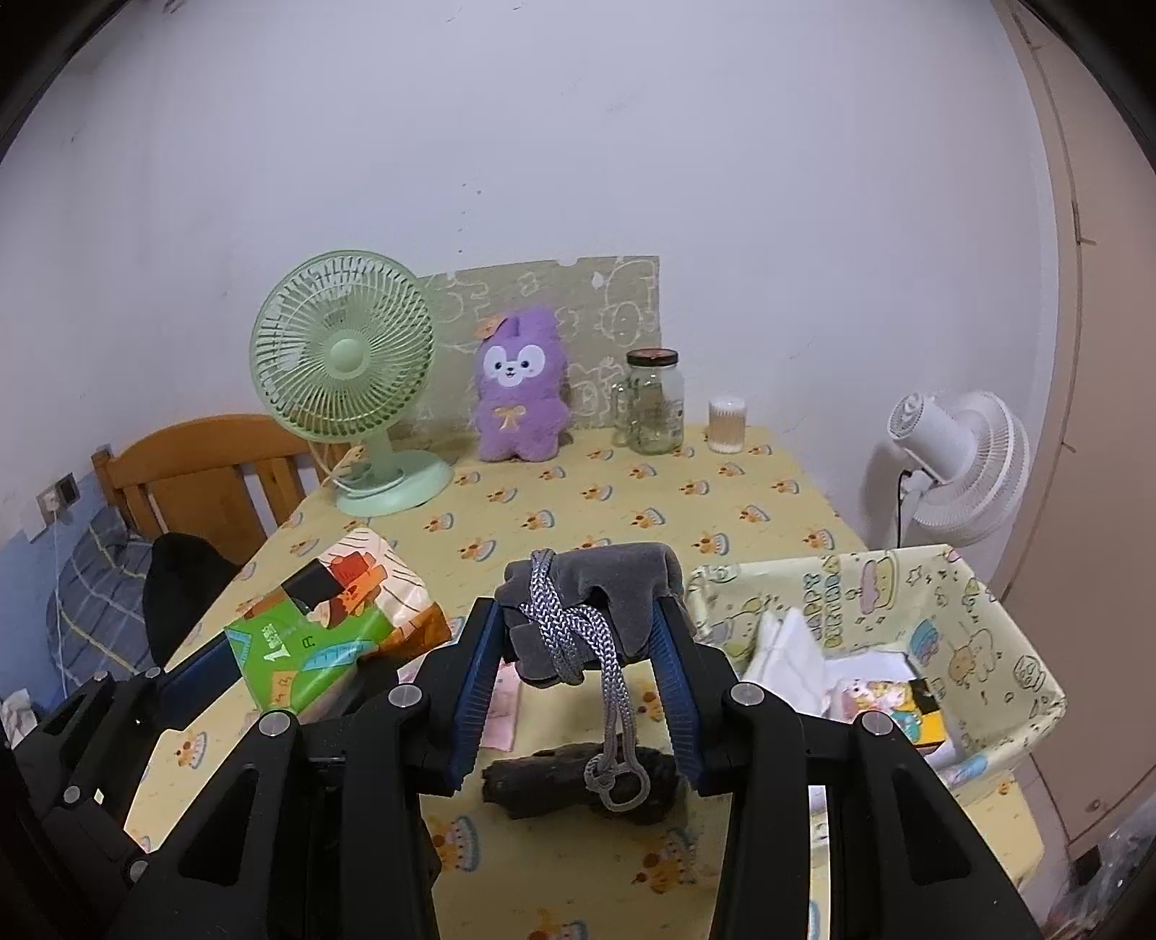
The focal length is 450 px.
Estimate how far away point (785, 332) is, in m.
0.646
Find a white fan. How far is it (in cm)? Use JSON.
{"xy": [954, 463], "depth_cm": 53.8}
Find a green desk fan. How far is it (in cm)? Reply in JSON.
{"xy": [347, 377], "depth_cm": 40.8}
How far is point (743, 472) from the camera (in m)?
0.557
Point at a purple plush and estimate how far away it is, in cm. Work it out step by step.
Position in the image: (517, 395)
Edge pixels: (476, 384), (564, 384)
Span in the image = 564 - 476 = 88 px
True span: about 12.7 cm
Distance from the camera = focal length * true span / span in the image = 450 * 12.7 / 88 = 64.9 cm
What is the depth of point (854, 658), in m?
0.257
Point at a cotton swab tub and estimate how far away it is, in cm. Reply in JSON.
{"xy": [727, 427], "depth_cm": 59.9}
